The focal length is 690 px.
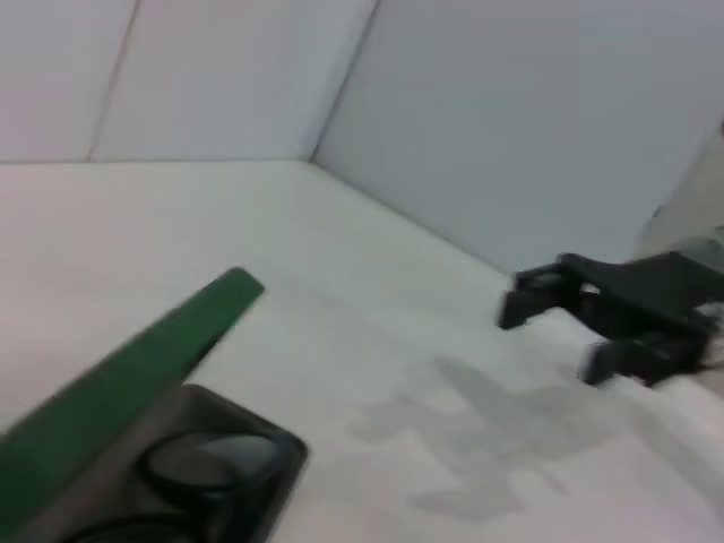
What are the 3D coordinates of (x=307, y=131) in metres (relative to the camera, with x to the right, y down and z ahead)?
(-0.058, -0.172, 0.831)

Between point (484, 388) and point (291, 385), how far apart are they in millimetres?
172

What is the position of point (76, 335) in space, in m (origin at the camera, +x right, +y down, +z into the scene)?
(-0.134, 0.030, 0.335)

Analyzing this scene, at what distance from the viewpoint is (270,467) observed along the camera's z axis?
296 millimetres

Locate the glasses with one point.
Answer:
(208, 457)

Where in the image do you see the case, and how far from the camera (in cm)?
(125, 373), 19.3 cm

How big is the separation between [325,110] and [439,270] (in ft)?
0.898

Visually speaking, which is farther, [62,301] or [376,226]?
[376,226]

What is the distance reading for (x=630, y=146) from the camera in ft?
2.436

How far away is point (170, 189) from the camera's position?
0.563 meters

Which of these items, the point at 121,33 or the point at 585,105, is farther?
the point at 585,105

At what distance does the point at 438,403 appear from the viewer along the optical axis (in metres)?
0.440

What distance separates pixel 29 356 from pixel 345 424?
6.24 inches

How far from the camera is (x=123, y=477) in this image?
0.257 metres

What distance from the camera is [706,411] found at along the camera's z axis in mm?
677

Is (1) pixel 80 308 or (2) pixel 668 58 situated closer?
(1) pixel 80 308

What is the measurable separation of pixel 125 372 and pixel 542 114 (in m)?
0.671

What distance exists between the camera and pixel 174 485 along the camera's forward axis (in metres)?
0.264

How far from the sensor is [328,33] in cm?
75.1
